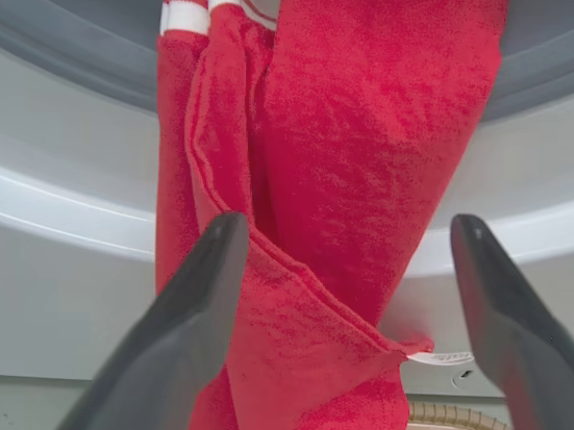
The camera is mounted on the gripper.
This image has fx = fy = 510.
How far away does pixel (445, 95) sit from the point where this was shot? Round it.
Approx. 15 centimeters
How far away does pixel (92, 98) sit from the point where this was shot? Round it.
Approx. 19 centimeters
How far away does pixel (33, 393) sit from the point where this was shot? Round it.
Approx. 42 centimeters
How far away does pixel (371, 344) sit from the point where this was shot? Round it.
Approx. 18 centimeters
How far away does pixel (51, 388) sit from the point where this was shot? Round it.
Approx. 42 centimeters
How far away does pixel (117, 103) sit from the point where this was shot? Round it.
Approx. 19 centimeters
